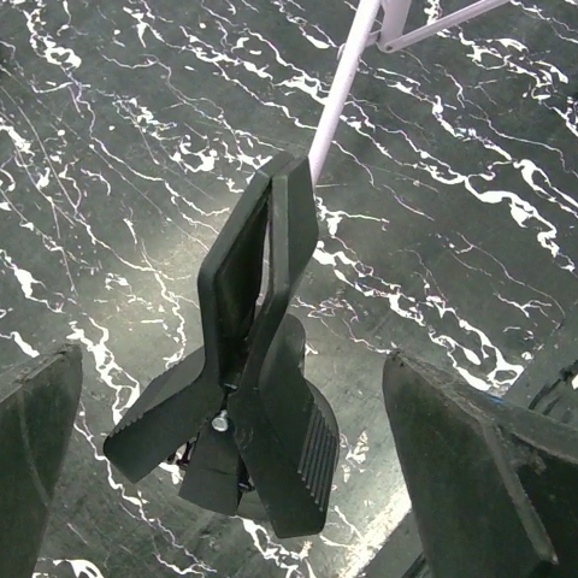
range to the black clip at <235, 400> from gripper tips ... 5 centimeters.
